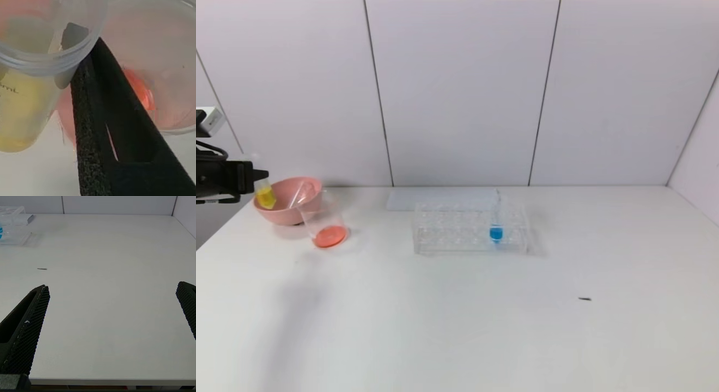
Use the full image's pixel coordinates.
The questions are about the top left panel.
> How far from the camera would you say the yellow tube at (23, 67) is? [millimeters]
98
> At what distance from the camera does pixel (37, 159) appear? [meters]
0.298
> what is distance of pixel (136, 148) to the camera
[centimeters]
9.3
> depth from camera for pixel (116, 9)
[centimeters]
23.8
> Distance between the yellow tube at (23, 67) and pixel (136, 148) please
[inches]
1.2
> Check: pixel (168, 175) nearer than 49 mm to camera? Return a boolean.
false
